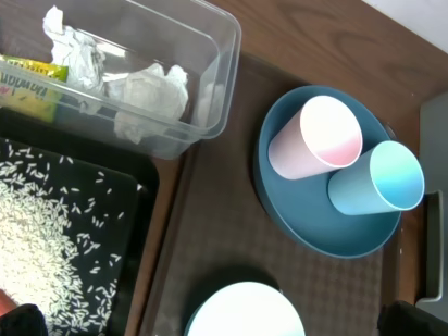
> Suppose the picture is rotated 270 degrees counterclockwise. Is the napkins @ x=145, y=92 then in the top or bottom half?
Top.
> After a vertical flip (top swapped with bottom), which half of the image would the part of the napkins @ x=145, y=92 be in, left or right?
Left.
> Splitting the photo down the middle, which half would be wrong to throw away if the rice @ x=12, y=222 is needed, right or left?
Left.
